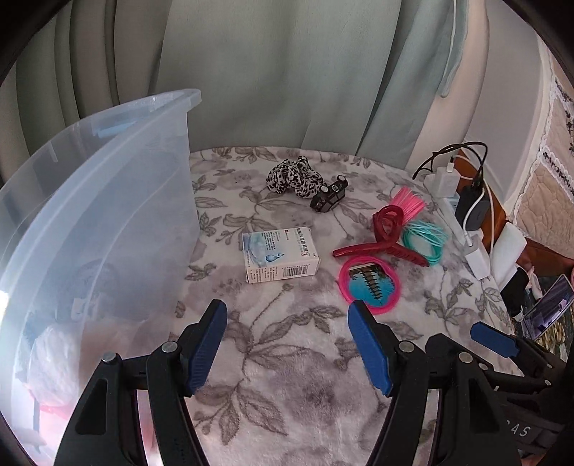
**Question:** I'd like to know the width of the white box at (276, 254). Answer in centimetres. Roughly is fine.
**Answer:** 7cm

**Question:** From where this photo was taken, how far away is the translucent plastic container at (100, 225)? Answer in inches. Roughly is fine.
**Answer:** 3in

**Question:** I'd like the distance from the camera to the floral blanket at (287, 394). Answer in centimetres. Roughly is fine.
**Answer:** 15cm

